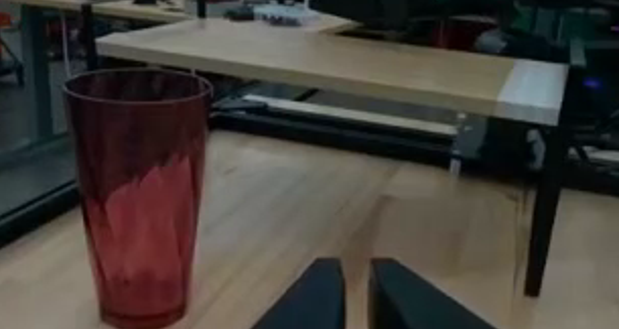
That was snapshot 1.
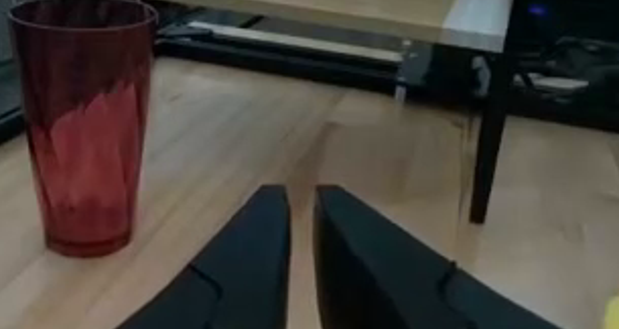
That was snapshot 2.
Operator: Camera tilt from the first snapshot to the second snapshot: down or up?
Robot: down
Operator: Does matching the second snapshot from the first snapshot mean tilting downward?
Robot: yes
